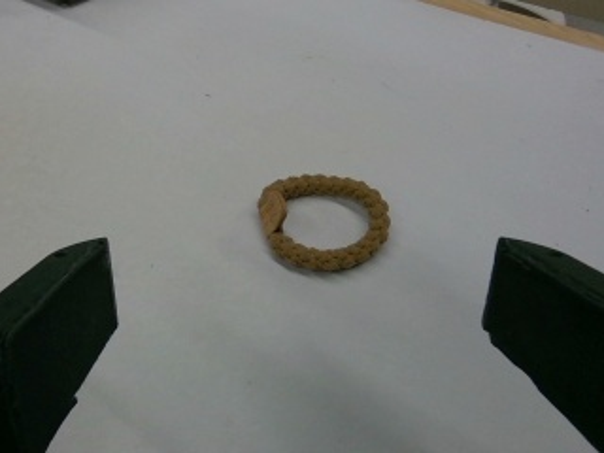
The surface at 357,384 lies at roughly 14.0cm from the camera.
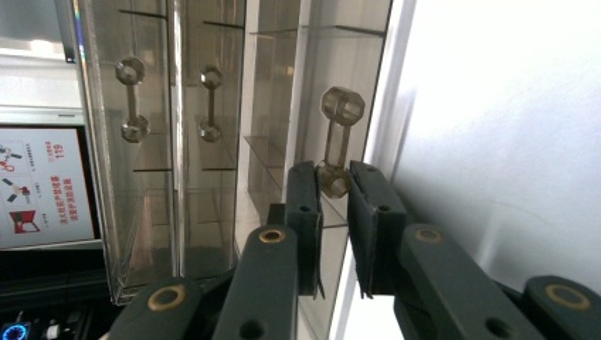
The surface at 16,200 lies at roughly 113.8cm from the camera.
